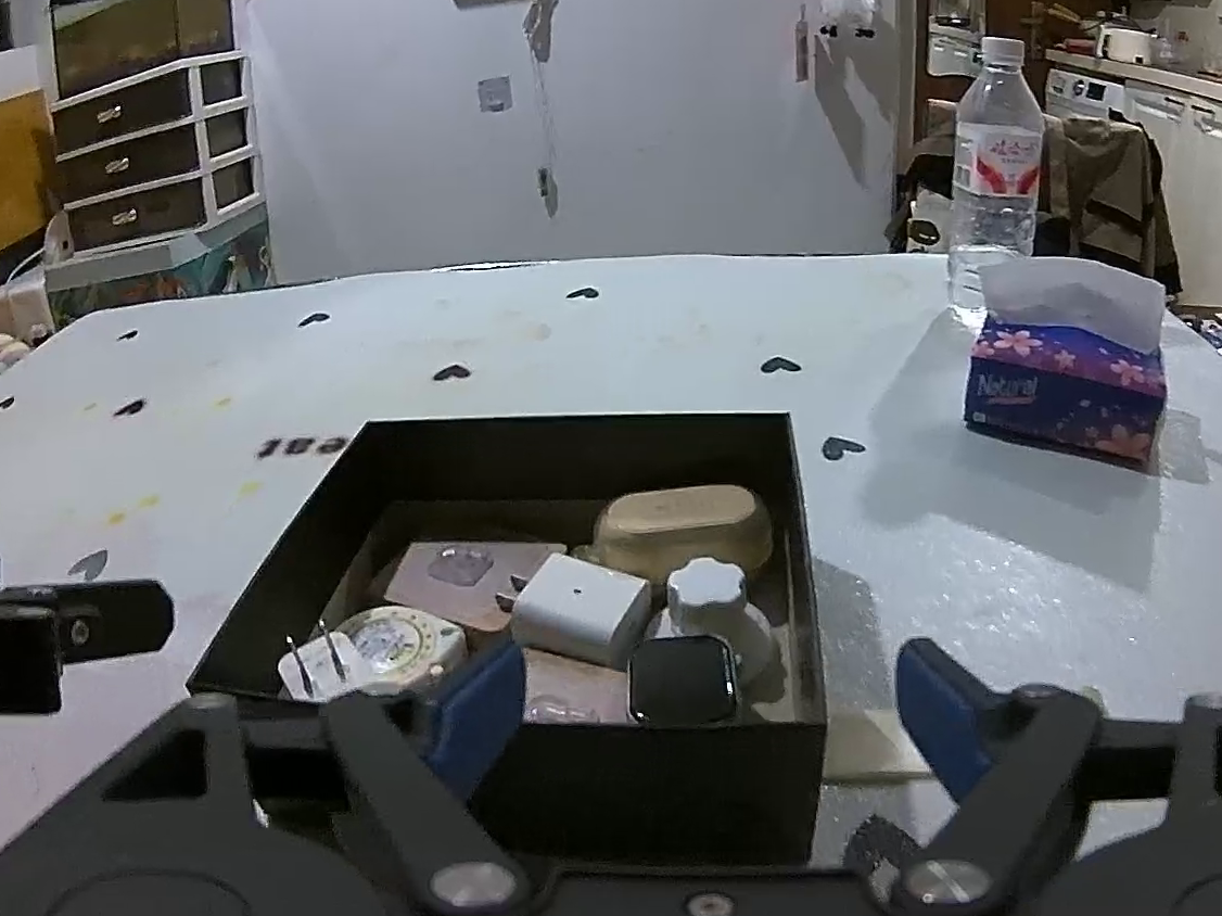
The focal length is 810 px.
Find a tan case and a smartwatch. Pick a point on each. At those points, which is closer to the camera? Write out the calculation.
Tan case: pixel (685, 530), depth ≈ 31.9 cm
Smartwatch: pixel (685, 681), depth ≈ 26.1 cm
Depths: 26.1 < 31.9
Answer: smartwatch
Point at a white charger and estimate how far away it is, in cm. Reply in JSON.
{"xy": [582, 606], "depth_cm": 29.4}
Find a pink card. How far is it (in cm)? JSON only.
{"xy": [468, 572], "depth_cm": 33.0}
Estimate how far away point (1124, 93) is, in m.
2.225
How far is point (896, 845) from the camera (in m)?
0.232
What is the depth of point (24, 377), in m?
0.607
